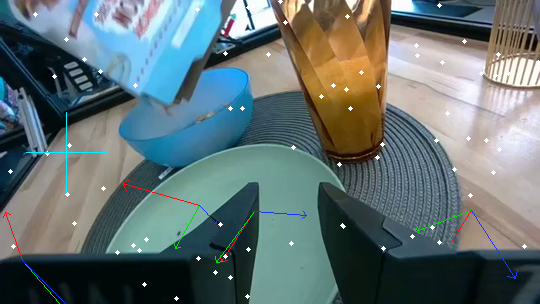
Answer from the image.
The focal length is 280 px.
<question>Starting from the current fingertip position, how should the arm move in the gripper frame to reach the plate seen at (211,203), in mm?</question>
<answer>65 millimeters to the left, 82 millimeters down, 135 millimeters forward</answer>
